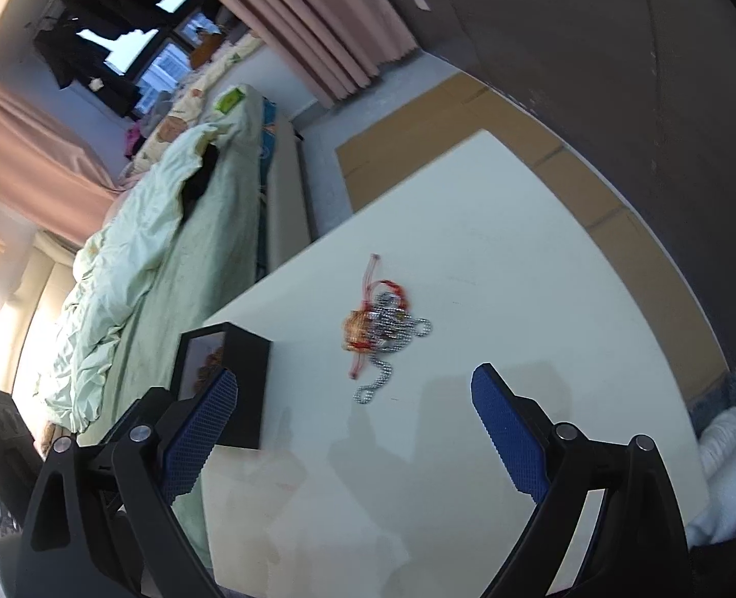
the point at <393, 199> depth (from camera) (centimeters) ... 30.7
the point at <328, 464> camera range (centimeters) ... 23.0
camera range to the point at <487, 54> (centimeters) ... 74.6
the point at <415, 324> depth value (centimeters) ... 24.1
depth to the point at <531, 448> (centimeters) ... 6.9
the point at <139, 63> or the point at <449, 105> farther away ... point at <139, 63>
